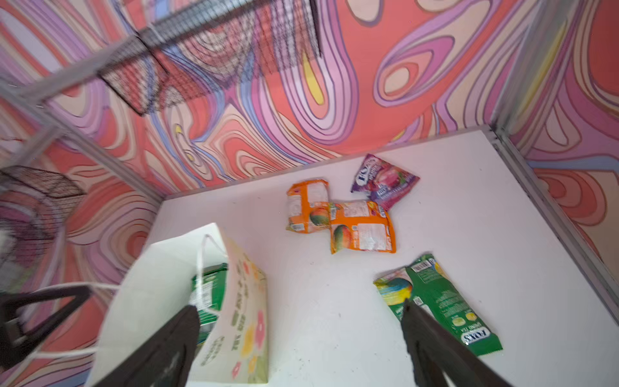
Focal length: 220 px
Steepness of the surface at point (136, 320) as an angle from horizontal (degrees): 77
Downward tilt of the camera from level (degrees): 51
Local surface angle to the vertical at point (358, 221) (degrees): 78
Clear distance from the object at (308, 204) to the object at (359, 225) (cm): 1.4
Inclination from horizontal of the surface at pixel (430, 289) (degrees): 12
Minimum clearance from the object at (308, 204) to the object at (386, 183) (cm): 6.2
